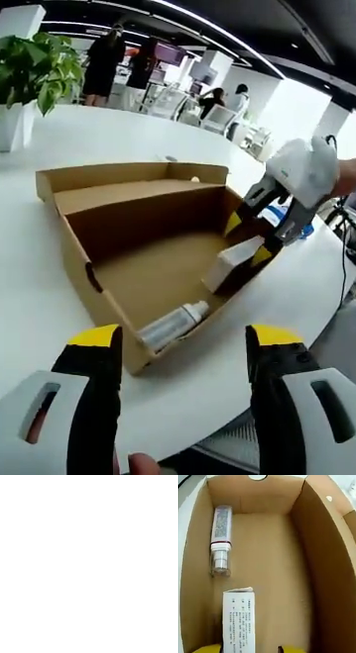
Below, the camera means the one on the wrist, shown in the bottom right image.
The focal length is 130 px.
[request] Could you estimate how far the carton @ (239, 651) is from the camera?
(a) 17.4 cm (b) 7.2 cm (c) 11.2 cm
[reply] b
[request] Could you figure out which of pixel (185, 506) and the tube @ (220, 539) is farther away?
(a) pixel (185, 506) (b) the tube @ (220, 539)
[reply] a
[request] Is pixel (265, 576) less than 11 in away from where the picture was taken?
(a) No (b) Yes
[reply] b
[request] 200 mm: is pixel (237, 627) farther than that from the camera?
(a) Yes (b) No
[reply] b
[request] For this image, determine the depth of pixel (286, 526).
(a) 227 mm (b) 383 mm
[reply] a
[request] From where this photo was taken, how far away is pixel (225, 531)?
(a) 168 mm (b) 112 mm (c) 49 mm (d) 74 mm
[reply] a
